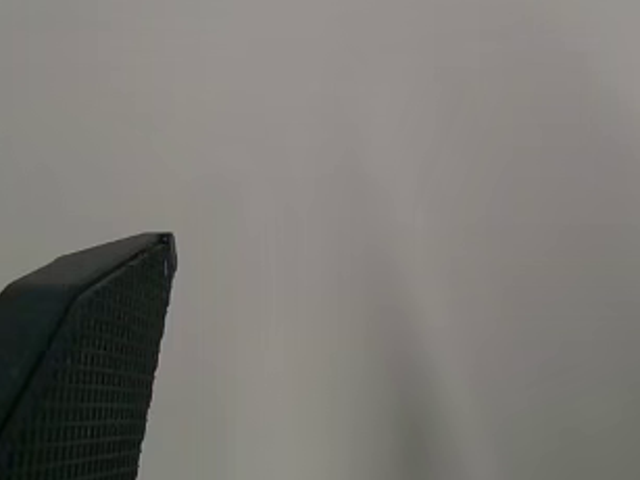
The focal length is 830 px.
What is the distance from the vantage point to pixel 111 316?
8.3cm

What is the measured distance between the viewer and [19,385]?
0.213 feet

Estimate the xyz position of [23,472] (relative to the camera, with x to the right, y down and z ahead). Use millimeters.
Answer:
(-22, 17, 64)

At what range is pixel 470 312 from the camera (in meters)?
0.194

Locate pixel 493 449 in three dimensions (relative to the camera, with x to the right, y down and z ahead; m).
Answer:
(0.036, 0.043, 0.171)

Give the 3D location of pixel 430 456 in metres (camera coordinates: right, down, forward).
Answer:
(0.023, 0.045, 0.173)

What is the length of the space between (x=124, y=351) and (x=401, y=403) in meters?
0.105

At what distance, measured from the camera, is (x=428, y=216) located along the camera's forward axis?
216 millimetres

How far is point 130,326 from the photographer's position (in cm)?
8.9

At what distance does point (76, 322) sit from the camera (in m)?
0.074

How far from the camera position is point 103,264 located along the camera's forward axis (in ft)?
0.281

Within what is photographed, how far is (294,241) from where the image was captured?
0.217m

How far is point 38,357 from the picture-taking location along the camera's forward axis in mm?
68
